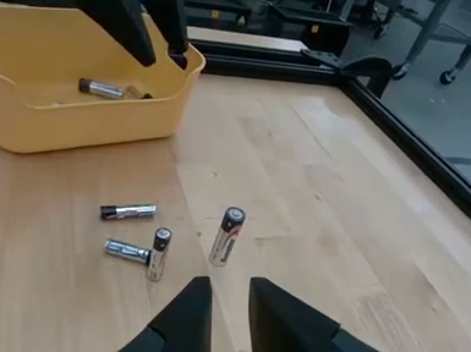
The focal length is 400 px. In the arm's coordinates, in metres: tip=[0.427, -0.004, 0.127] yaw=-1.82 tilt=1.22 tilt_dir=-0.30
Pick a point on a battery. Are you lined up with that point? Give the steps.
Battery: pixel (234, 218)
Where the gripper would land if lowered straight down: below the image
Offset right in the image ≈ 0.025 m
Offset up in the image ≈ 0.127 m
Image right, in the arm's axes = (cos(yaw), sin(yaw)) = (cos(-1.82), sin(-1.82)) = (-0.247, -0.969)
Image up, in the arm's axes = (-sin(yaw), cos(yaw)) = (0.969, -0.247)
Move = offset right × image right + offset up × image up = 0.025 × (-0.247, -0.969) + 0.127 × (0.969, -0.247) = (0.117, -0.056) m
Goal = tip + move = (0.427, -0.004) + (0.117, -0.056) = (0.544, -0.060) m
Distance to move = √(0.117² + (-0.056)²) = 0.130 m
Lined up (within 0.02 m)? 0.130 ≥ 0.02, so no
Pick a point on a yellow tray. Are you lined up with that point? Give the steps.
Yellow tray: pixel (29, 48)
Where the gripper would land if lowered straight down: below the image
Offset right in the image ≈ -0.168 m
Offset up in the image ≈ 0.331 m
Image right, in the arm's axes = (cos(yaw), sin(yaw)) = (cos(-1.82), sin(-1.82)) = (-0.247, -0.969)
Image up, in the arm's axes = (-sin(yaw), cos(yaw)) = (0.969, -0.247)
Move = offset right × image right + offset up × image up = -0.168 × (-0.247, -0.969) + 0.331 × (0.969, -0.247) = (0.362, 0.081) m
Goal = tip + move = (0.427, -0.004) + (0.362, 0.081) = (0.789, 0.077) m
Distance to move = √(0.362² + 0.081²) = 0.371 m
Lined up (within 0.02 m)? 0.371 ≥ 0.02, so no
